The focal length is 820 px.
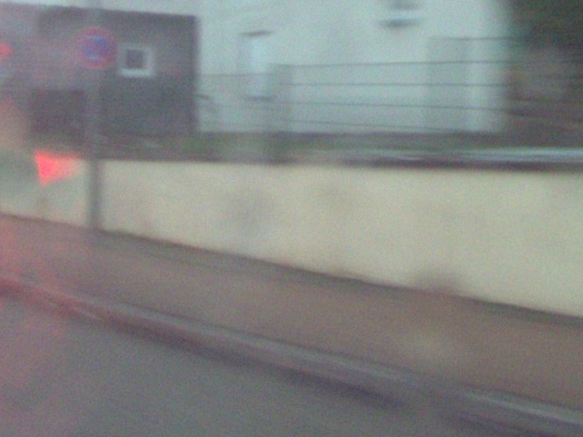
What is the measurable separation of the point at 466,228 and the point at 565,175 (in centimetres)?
100

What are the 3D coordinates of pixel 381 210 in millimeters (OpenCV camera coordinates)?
(838, -80, 7690)

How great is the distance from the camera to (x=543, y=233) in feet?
21.0

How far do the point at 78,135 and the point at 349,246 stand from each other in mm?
7050

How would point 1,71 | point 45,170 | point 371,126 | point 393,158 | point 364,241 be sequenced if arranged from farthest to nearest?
point 1,71 → point 45,170 → point 371,126 → point 393,158 → point 364,241

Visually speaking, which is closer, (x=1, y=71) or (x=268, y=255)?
(x=268, y=255)

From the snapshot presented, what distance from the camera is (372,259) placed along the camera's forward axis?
25.6 feet

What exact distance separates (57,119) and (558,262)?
399 inches

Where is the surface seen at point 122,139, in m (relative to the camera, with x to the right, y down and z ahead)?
(-3.00, -1.37, 14.53)

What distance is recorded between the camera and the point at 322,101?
12230mm

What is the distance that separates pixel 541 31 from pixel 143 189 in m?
5.64

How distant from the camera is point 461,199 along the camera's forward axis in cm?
696

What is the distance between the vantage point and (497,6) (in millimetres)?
8857

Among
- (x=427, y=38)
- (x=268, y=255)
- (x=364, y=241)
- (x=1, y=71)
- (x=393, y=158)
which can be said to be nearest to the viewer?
(x=364, y=241)

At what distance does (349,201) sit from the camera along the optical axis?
8.04 metres

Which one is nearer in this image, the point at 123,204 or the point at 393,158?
the point at 393,158

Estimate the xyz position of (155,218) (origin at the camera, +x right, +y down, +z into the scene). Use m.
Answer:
(-1.81, 0.00, 10.98)

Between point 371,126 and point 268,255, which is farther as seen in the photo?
point 371,126

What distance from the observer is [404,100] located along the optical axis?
10.5 meters

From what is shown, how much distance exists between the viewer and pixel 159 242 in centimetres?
1090

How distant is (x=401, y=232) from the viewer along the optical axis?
7.50 meters

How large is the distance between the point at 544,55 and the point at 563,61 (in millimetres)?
283

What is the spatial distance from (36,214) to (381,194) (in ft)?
26.8
